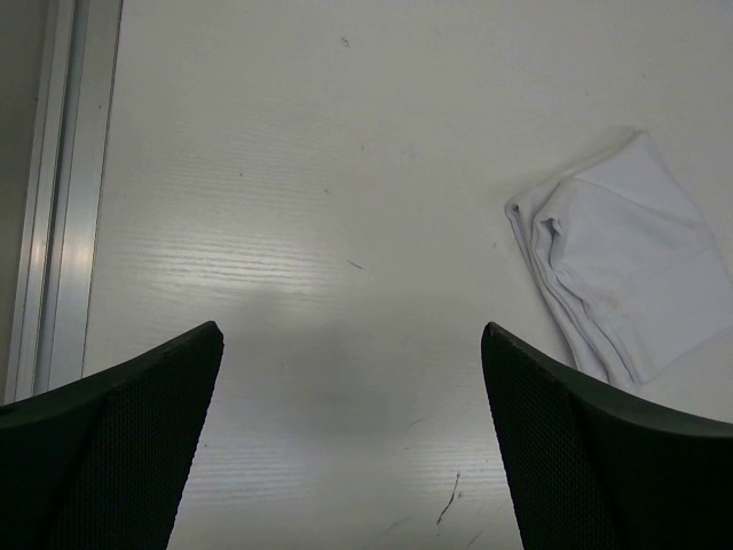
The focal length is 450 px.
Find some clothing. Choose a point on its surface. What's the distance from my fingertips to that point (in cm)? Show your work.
Where the fingertips would meet: pixel (348, 329), depth ≈ 14.9 cm
Clothing: pixel (624, 275), depth ≈ 38.0 cm
Ahead = object depth − fingertip depth = 38.0 − 14.9 = 23.1 cm
Right of the fingertips ≈ 22.6 cm
Down from the fingertips ≈ -2.0 cm
Straight-line distance = √(ahead² + right² + down²) = √(23.1² + 22.6² + (-2.0)²) = 32.4 cm
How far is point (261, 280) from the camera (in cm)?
31.6
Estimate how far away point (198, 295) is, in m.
0.306
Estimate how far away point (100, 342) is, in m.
0.292
